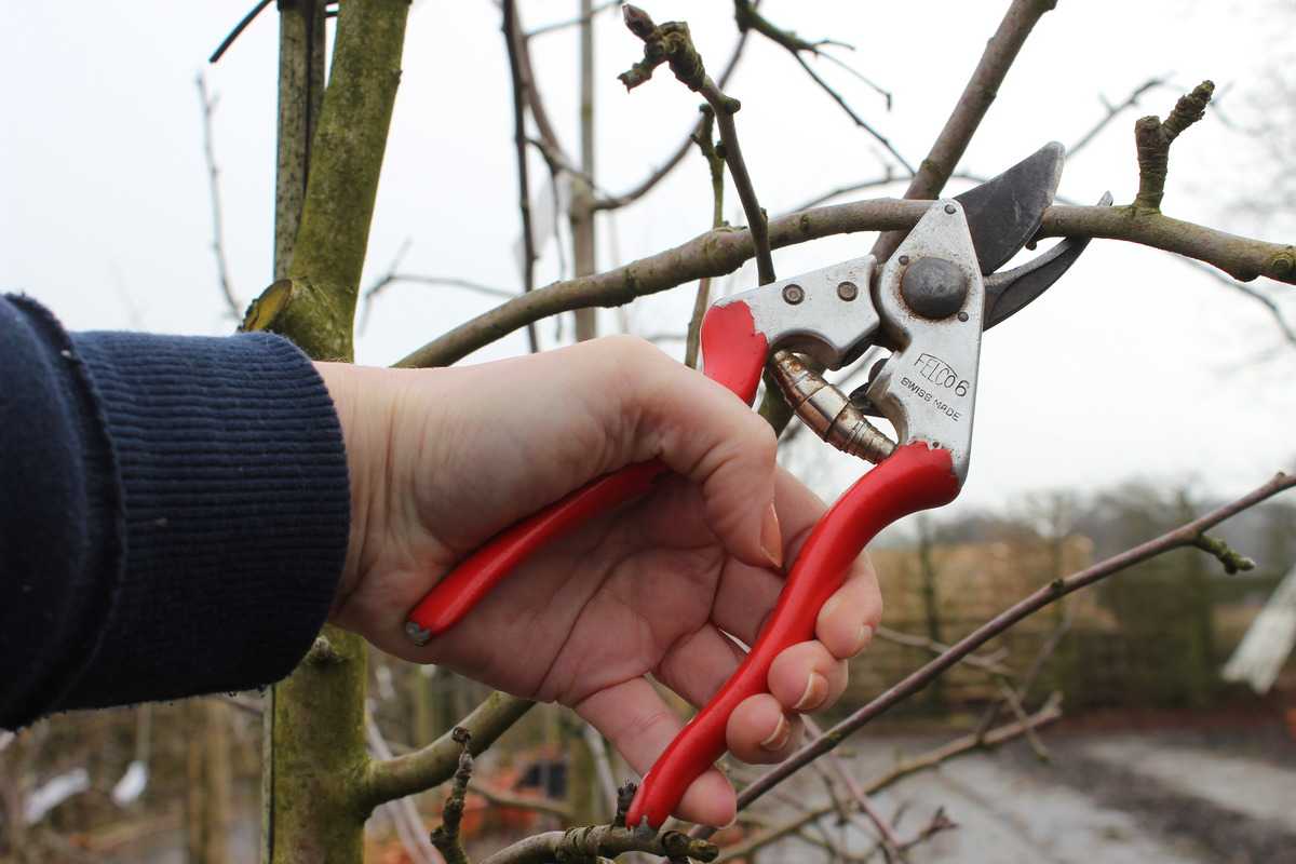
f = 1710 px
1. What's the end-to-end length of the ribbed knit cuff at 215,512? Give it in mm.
approx. 76 mm
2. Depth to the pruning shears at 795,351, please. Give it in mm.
approx. 447 mm
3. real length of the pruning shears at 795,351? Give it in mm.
approx. 201 mm
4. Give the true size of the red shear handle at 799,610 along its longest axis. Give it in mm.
approx. 113 mm
